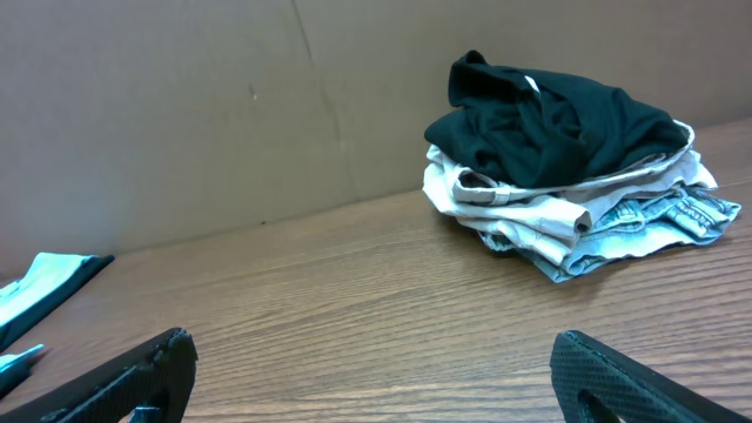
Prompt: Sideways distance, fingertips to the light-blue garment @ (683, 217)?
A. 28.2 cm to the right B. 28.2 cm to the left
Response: A

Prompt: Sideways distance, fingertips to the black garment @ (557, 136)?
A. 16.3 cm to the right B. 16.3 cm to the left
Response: A

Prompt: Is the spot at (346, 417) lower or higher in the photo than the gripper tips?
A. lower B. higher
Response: A

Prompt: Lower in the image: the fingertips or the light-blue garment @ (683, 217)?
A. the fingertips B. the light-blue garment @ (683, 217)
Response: A

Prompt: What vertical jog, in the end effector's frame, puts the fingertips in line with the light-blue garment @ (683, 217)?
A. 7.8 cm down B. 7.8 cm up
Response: A

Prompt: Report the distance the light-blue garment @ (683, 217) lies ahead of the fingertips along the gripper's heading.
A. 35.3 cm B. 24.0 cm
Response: B

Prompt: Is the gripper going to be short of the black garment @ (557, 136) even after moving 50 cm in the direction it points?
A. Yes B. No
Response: B

